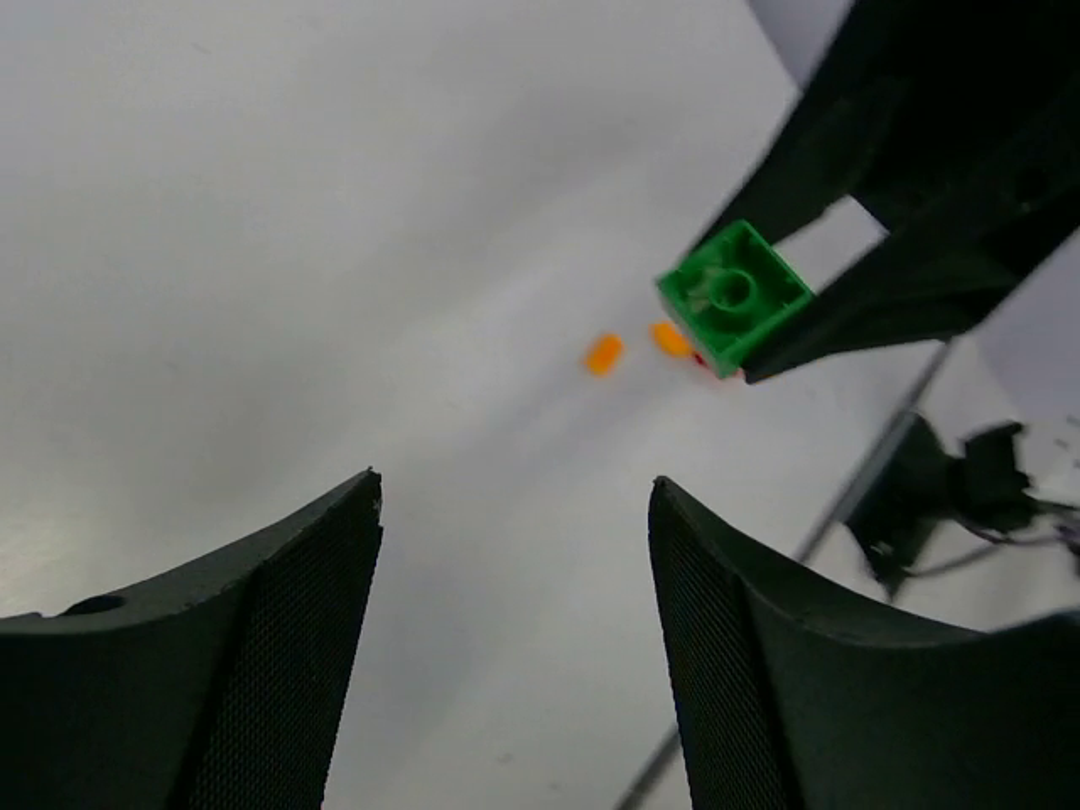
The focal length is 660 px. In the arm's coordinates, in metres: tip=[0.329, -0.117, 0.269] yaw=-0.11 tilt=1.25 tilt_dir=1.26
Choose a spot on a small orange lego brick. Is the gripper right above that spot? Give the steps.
Small orange lego brick: at (604, 353)
Spot straight below the gripper: (293, 563)
Error right in the image ≈ 0.210 m
Error up in the image ≈ 0.168 m
Image right, in the arm's axes = (cos(yaw), sin(yaw)) = (cos(-0.11), sin(-0.11)) = (0.994, -0.110)
Image up, in the arm's axes = (-sin(yaw), cos(yaw)) = (0.110, 0.994)
Move = error right × image right + error up × image up = 0.210 × (0.994, -0.110) + 0.168 × (0.110, 0.994) = (0.227, 0.144) m
Target = tip + move = (0.329, -0.117) + (0.227, 0.144) = (0.556, 0.027) m
Length of the move = √(0.227² + 0.144²) = 0.269 m
Lined up (within 0.02 m)? 0.269 ≥ 0.02, so no
